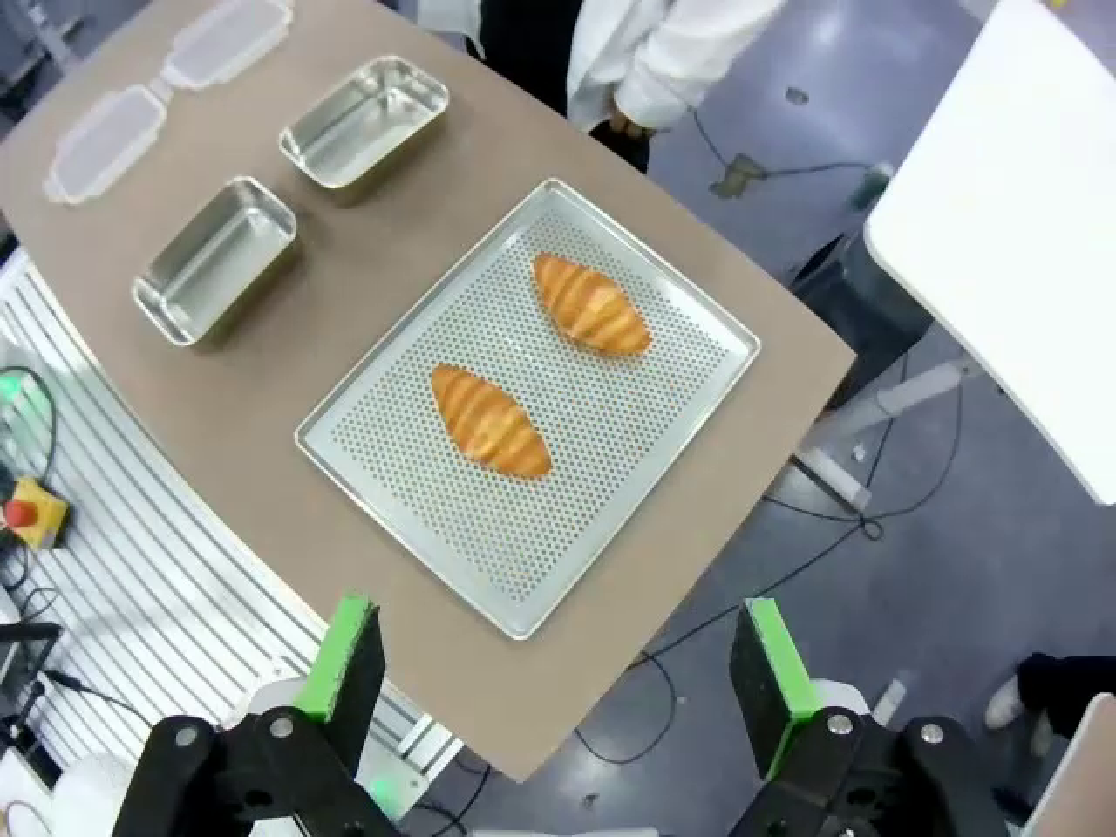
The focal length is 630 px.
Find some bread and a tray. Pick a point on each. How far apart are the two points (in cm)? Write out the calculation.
Bread: pixel (490, 419), depth ≈ 58.4 cm
Tray: pixel (665, 403), depth ≈ 65.1 cm
Gap across the image ≈ 17.4 cm
Depth gap = 65.1 - 58.4 = 6.7 cm
Total distance = sqrt(gap across the image^2 + depth gap^2) = sqrt(17.4^2 + 6.7^2) = 18.6 cm
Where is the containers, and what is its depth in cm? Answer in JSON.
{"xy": [215, 258], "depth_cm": 63.9}
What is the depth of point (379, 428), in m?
0.62
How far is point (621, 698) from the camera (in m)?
1.43
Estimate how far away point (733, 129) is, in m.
1.80
